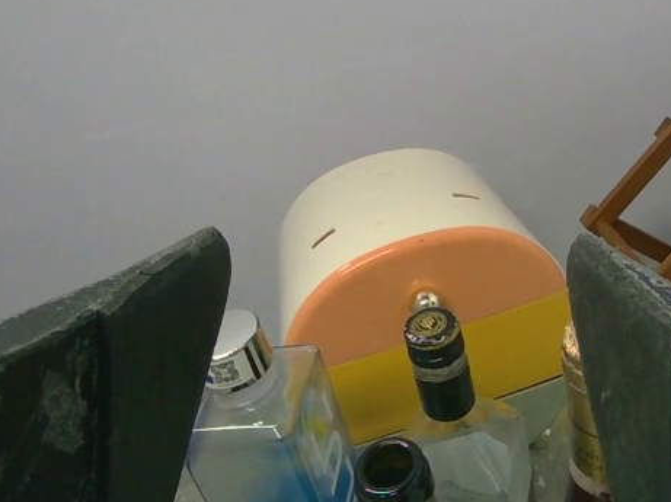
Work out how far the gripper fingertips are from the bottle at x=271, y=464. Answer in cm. Around 18.9 cm to the bottle at x=271, y=464.
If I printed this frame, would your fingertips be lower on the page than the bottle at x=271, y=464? No.
